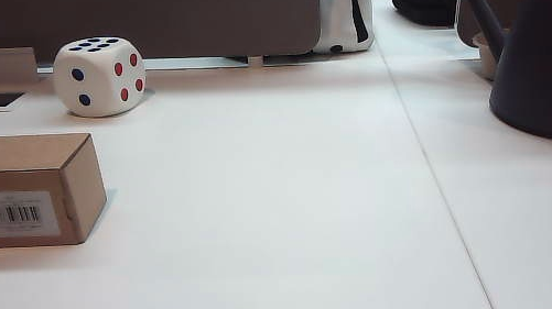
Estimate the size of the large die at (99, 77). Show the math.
True size ≈ 10.4 cm
Edges: (99, 36), (99, 116)
Apparent size = 116 - 36 = 80 px
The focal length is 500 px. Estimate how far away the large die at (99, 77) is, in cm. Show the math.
Depth = focal length × true size / apparent size = 500 × 10.4 / 80 = 65.0 cm
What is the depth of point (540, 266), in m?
0.350
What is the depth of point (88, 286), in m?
0.349
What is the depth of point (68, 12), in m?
0.743
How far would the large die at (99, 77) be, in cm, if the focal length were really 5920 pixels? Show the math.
Depth = focal length × true size / apparent size = 5920 × 10.4 / 80 = 769.6 cm
